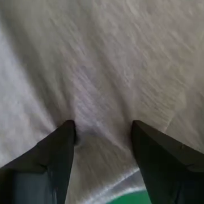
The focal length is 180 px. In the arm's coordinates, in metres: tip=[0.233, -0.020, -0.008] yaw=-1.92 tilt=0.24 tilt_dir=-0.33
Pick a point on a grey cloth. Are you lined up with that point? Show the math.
Grey cloth: pixel (100, 97)
Where the gripper would land: (102, 133)
Offset right in the image ≈ -0.002 m
Offset up in the image ≈ 0.022 m
Image right, in the arm's axes = (cos(yaw), sin(yaw)) = (cos(-1.92), sin(-1.92)) = (-0.342, -0.940)
Image up, in the arm's axes = (-sin(yaw), cos(yaw)) = (0.940, -0.342)
Move = offset right * image right + offset up * image up = -0.002 * (-0.342, -0.940) + 0.022 * (0.940, -0.342) = (0.021, -0.006) m
Goal = tip + move = (0.233, -0.020) + (0.021, -0.006) = (0.254, -0.026) m
Length of the move = sqrt(0.021^2 + (-0.006)^2) = 0.022 m
Lined up (within 0.02 m)? 0.022 >= 0.02, so no
